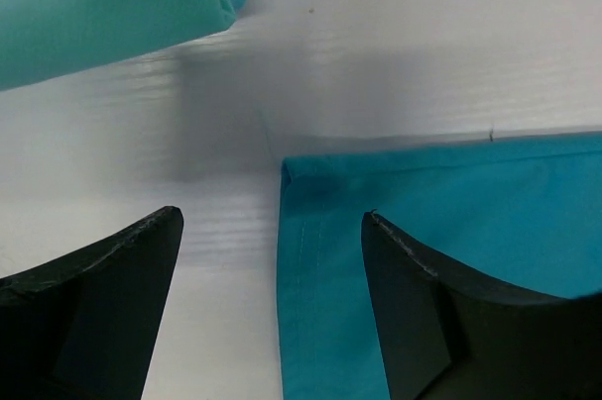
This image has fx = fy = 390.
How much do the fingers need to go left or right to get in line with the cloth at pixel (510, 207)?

10.8 centimetres to the right

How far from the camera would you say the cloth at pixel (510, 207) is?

around 17.4 centimetres

